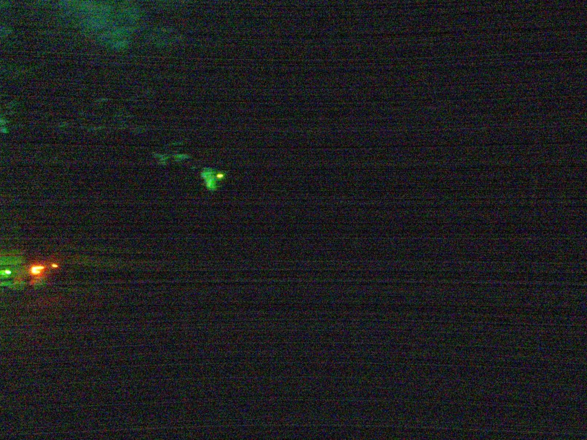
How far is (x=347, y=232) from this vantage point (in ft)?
34.0

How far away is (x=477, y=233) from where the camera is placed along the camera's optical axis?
27.6 feet

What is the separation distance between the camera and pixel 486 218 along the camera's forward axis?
8.13 metres

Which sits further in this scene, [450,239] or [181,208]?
[181,208]

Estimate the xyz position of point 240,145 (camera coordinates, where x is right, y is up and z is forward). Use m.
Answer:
(-1.84, 2.51, 12.66)

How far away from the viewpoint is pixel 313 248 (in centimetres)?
1167

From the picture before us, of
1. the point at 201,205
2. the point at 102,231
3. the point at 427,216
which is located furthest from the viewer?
the point at 201,205

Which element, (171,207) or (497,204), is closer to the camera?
(497,204)

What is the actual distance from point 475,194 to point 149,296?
7730 mm

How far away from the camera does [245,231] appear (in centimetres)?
1259

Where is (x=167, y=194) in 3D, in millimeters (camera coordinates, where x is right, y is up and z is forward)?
(-9178, 1779, 26253)

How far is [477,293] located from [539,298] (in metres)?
0.74

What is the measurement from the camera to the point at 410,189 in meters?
9.80

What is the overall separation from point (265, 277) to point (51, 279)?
197 inches

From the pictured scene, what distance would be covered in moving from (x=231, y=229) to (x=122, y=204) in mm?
7854

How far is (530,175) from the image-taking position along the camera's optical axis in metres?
7.79

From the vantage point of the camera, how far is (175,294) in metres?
8.21

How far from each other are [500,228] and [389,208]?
9.62ft

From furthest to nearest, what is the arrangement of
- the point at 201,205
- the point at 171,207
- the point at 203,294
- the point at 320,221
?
the point at 171,207, the point at 201,205, the point at 320,221, the point at 203,294

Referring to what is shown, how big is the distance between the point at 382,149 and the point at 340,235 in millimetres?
2592

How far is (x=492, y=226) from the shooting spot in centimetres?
805

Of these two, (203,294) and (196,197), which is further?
(196,197)

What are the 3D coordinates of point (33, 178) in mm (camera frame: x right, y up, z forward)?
(-5814, 889, 8131)
